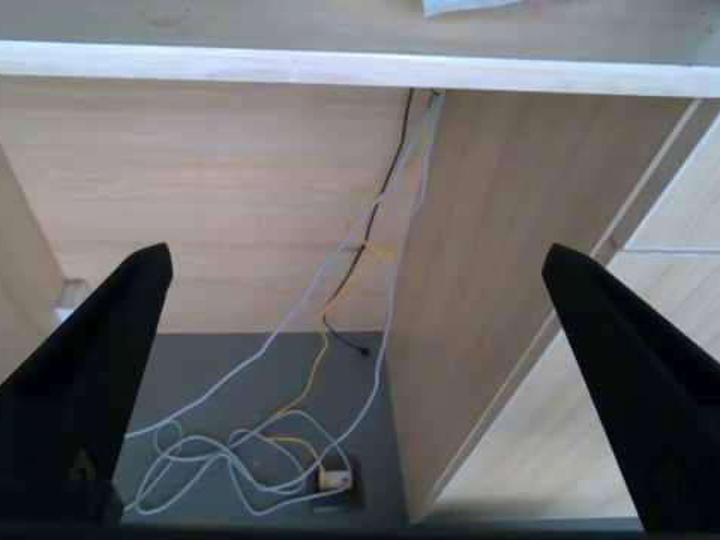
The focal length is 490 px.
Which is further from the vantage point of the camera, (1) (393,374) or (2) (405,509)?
(1) (393,374)

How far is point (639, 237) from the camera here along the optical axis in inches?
14.90

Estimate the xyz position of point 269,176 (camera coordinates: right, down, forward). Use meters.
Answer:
(-0.165, -0.169, 0.911)

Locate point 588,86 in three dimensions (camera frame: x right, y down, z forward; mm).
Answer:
(118, -95, 274)

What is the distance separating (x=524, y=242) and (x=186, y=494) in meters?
0.838

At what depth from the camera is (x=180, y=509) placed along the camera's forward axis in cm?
97.7

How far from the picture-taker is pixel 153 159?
2.841 feet

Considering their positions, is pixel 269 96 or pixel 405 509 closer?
pixel 269 96

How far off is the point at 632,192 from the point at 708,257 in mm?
75

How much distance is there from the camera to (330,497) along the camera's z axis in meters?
1.017

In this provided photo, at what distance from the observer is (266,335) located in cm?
123.7

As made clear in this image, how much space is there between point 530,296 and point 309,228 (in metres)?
0.551

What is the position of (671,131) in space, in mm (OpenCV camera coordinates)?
(205, -92, 352)

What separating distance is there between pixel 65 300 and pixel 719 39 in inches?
43.69

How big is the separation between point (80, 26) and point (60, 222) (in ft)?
2.725

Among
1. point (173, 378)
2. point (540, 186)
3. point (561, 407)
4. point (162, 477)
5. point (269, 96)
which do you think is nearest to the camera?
point (540, 186)

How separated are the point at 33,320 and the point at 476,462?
81.6cm

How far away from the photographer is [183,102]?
2.618 ft

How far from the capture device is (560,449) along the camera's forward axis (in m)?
0.678

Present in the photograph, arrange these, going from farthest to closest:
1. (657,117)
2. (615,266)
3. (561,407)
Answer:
1. (561,407)
2. (615,266)
3. (657,117)

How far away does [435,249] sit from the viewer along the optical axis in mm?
855

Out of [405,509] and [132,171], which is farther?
[405,509]

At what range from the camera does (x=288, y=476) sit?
1.034 meters
